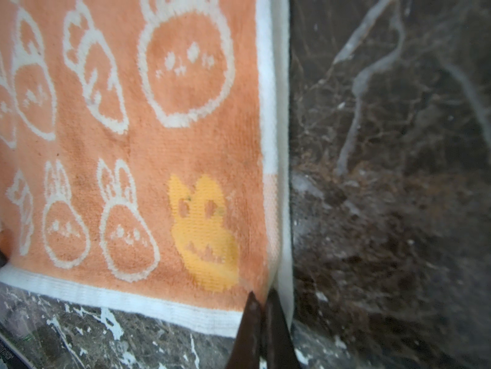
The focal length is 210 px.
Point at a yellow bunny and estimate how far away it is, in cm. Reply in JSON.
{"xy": [204, 230], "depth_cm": 10.2}
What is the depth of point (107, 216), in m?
0.128
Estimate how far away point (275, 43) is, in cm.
7.3
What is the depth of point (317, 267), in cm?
8.6
